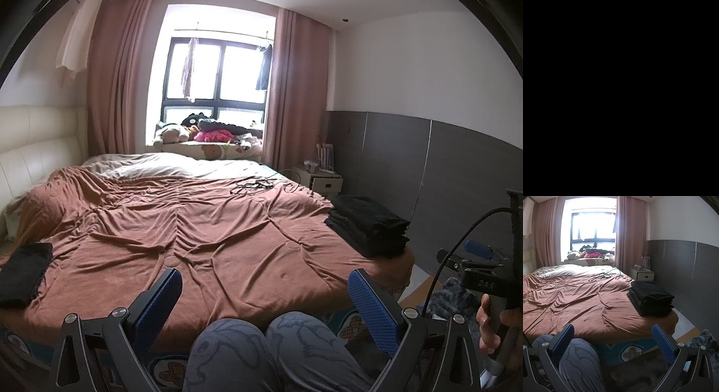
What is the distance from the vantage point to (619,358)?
1.313ft

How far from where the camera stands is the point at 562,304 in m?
0.45

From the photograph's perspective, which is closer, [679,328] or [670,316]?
[670,316]

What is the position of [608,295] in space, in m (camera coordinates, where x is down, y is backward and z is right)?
(0.007, -0.600, -0.076)

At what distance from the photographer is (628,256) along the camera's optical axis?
1650mm

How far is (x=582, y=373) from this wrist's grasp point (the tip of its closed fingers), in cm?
20.6

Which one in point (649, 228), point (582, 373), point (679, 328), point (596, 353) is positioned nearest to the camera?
point (582, 373)

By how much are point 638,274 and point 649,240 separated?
2.618 ft

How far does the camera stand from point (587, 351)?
25.1 cm

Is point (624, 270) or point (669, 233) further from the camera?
point (624, 270)

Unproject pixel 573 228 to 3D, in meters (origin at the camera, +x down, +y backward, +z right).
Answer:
(-1.545, -1.635, -1.059)

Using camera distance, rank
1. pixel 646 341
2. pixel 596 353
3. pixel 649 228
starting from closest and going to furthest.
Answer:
1. pixel 596 353
2. pixel 646 341
3. pixel 649 228

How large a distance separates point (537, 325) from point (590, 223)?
2.35 m

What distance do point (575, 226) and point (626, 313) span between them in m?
2.31

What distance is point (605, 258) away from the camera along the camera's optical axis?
1.58 metres

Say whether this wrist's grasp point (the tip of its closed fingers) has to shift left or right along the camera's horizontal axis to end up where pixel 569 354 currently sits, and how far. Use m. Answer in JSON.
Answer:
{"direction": "left", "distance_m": 0.141}

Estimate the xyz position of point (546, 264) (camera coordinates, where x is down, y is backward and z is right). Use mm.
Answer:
(-527, -1214, -1264)

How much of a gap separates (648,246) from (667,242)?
0.51 m

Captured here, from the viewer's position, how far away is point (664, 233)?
122.4 cm

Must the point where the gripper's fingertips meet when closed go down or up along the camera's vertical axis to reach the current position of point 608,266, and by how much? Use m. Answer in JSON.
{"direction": "up", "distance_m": 0.505}

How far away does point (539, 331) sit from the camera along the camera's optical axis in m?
0.27

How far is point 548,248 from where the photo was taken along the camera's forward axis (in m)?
1.11

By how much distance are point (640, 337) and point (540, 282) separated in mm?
1078

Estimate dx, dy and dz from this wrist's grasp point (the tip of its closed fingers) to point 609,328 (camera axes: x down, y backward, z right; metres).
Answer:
(0.091, -0.221, -0.035)

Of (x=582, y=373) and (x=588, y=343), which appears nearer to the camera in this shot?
(x=582, y=373)

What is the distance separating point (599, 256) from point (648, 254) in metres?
0.96

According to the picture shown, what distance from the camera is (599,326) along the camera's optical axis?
35.5 cm
